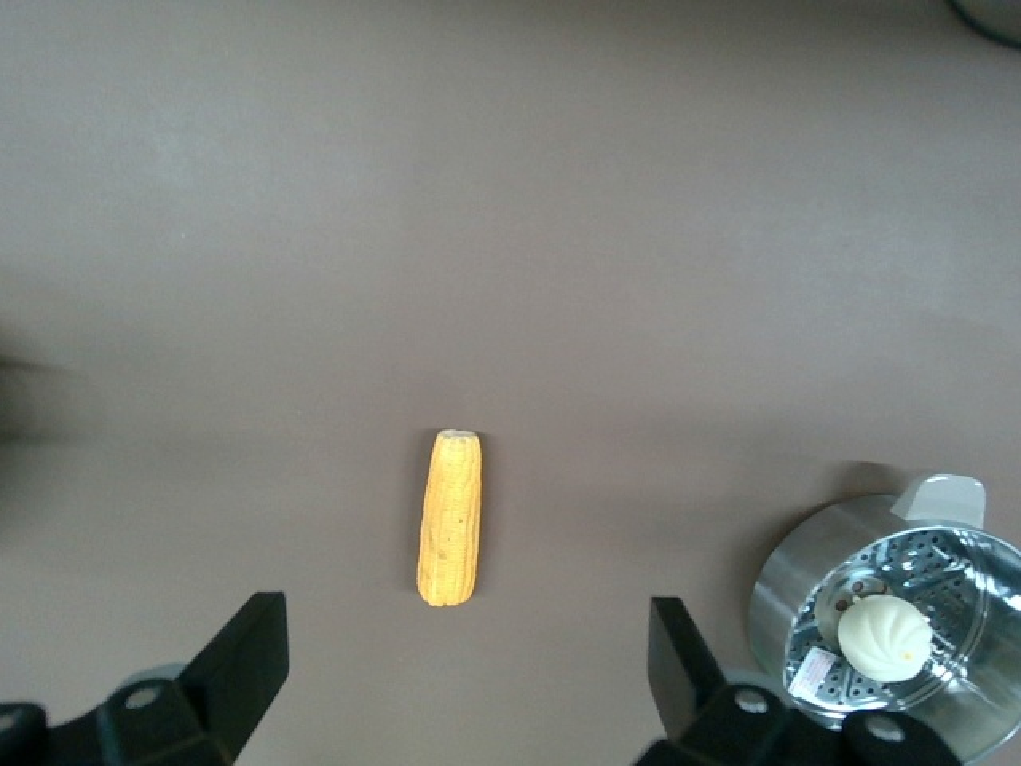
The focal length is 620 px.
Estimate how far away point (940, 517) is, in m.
0.50
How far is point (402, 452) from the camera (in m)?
0.55
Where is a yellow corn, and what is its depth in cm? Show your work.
Location: (452, 509)
Opposite edges: (445, 606), (456, 431)
Size in pixels = sqrt((456 - 445)**2 + (606 - 431)**2) = 175 px
Actual size ~ 15.5 cm
Distance from the camera = focal length * actual size / size in pixels = 620 * 15.5 / 175 = 54.9 cm
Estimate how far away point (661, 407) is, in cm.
55.0
